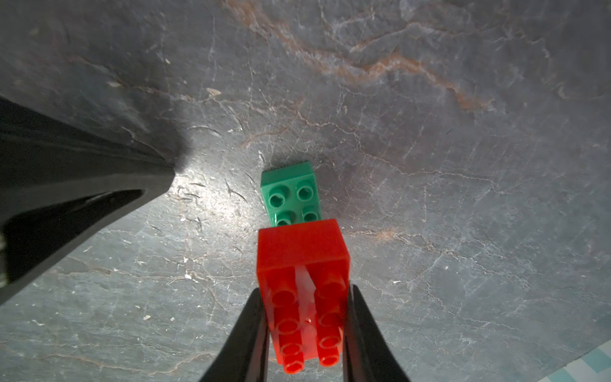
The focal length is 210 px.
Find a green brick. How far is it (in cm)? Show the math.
Position in the image: (289, 190)
Edge pixels: (263, 200), (317, 190)
Size in the image = √((317 − 263)² + (200 − 190)²) = 55 px
True size ≈ 3.1 cm
Distance = focal length × true size / size in the image = 210 × 3.1 / 55 = 11.8 cm
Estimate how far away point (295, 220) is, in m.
0.129
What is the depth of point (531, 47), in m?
0.125
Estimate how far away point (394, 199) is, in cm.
15.7
